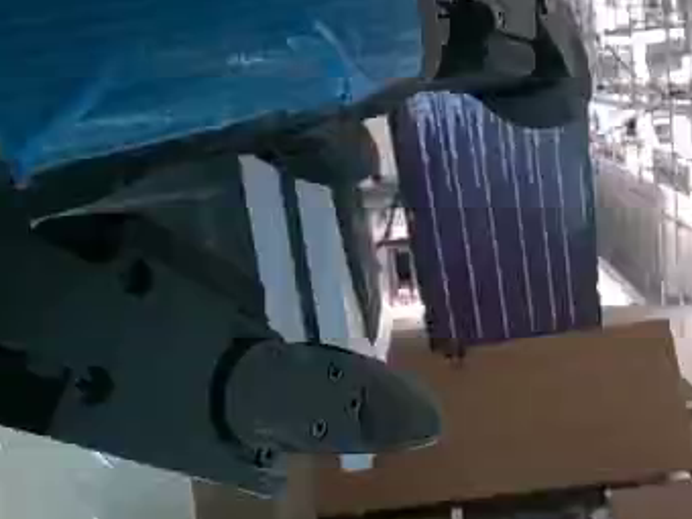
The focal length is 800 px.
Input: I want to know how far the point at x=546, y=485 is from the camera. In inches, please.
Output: 111.5 inches.
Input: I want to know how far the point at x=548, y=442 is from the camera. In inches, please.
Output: 114.6 inches.
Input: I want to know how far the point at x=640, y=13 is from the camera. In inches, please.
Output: 178.3 inches.
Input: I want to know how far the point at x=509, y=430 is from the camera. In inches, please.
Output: 115.5 inches.
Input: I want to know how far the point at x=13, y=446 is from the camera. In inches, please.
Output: 15.5 inches.
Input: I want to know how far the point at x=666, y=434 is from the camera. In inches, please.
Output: 115.6 inches.
